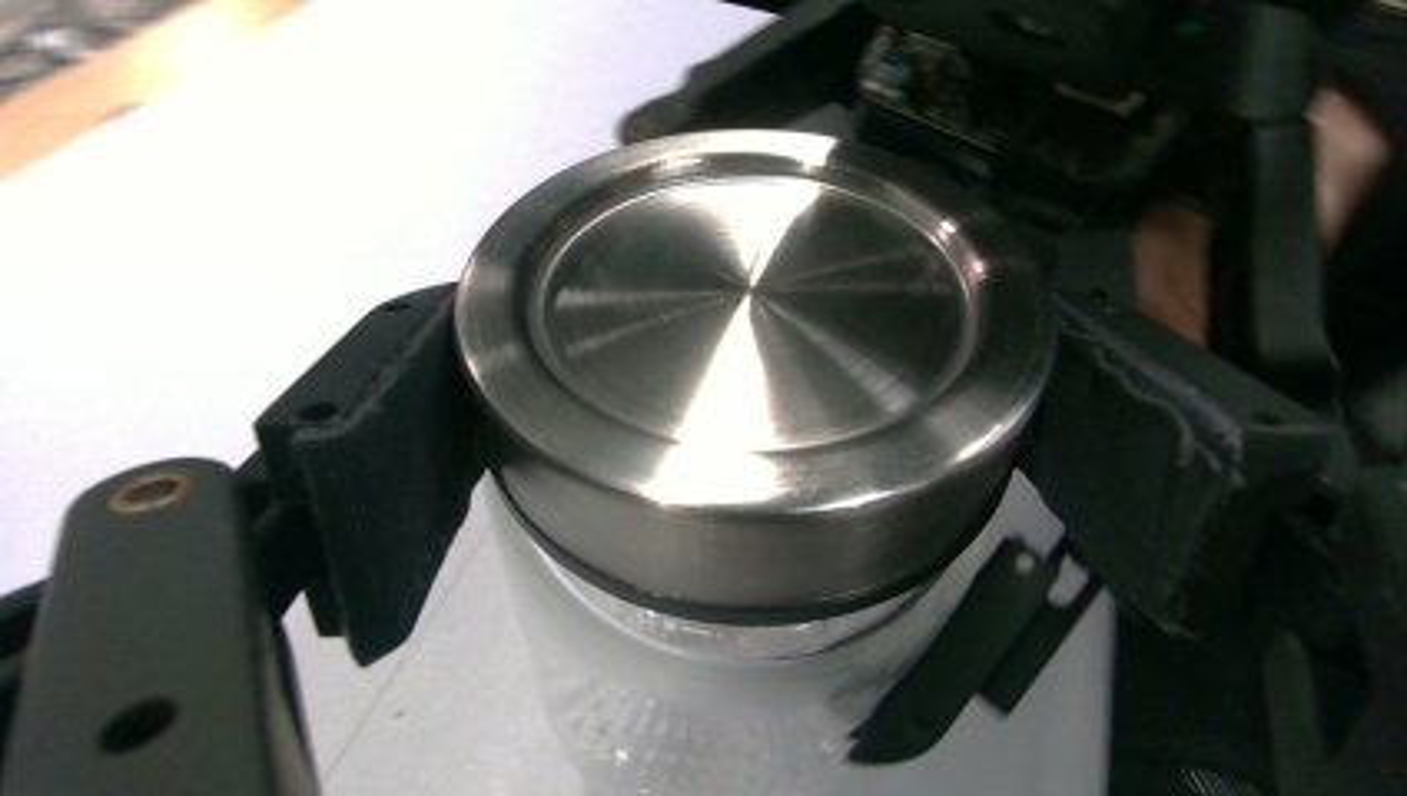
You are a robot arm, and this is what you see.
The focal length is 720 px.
Q1. What does the round steel lid located at x=754, y=310 measure across (mm)?
A1. 69 millimetres

Q2. From where this photo was taken, how far away is the round steel lid located at x=754, y=310 (mm)?
A2. 95 millimetres

